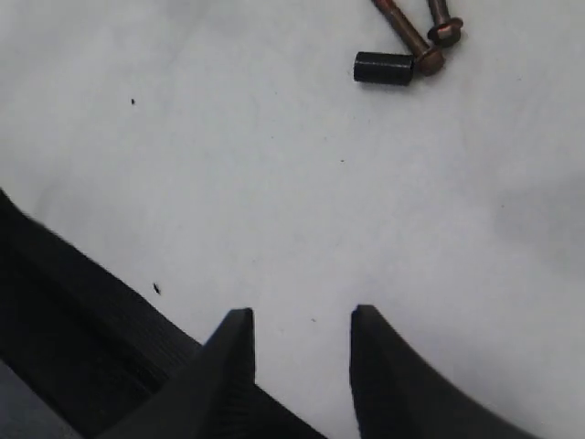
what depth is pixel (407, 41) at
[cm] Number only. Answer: 26.6
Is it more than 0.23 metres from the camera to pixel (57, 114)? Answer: yes
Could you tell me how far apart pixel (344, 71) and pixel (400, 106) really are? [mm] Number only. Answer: 43
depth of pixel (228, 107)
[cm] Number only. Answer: 31.0
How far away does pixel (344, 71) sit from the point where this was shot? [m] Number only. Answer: 0.288
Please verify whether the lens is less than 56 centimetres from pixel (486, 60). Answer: yes
